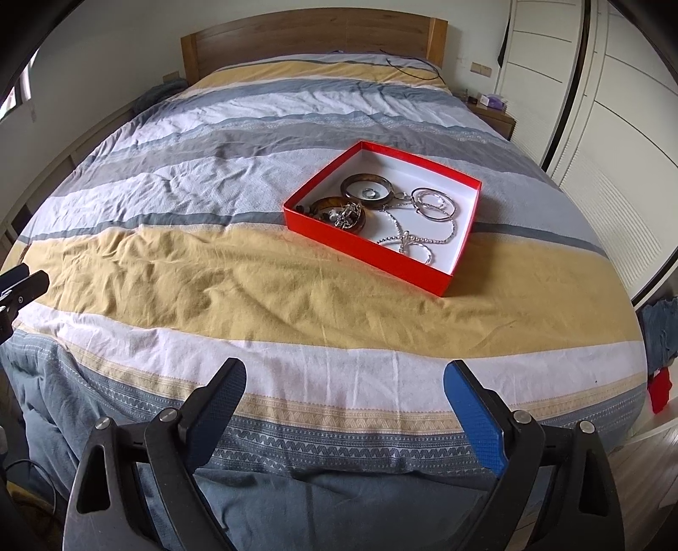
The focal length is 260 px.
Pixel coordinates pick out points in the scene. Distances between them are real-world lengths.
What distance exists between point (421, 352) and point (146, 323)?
0.290 m

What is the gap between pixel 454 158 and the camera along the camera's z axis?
43.2 centimetres

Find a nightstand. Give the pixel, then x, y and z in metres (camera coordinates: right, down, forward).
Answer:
(493, 116), at (0.972, -1.127, 1.223)

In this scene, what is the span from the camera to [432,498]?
5.87 inches

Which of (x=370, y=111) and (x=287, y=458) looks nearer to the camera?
(x=287, y=458)

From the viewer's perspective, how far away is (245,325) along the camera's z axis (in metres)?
0.234

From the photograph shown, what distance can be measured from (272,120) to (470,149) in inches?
19.34

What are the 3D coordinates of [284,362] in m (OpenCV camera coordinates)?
(-0.051, 0.061, 0.210)

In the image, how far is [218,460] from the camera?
16.6 centimetres

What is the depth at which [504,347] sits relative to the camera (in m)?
0.219

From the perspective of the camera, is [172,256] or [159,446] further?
[172,256]

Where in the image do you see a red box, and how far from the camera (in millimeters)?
(364, 250), 269 millimeters

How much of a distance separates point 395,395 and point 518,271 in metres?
0.223

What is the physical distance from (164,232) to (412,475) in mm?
418

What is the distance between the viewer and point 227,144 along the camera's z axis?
46.7 centimetres

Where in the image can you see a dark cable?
[409,73]

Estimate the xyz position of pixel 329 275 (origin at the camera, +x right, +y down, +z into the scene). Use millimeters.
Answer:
(-16, -14, 270)

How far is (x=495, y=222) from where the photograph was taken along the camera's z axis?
32.5cm

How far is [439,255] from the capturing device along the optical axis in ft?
0.970

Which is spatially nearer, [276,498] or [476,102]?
[276,498]

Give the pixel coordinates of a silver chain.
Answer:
(409, 239)

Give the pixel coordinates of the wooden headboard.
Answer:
[313, 38]
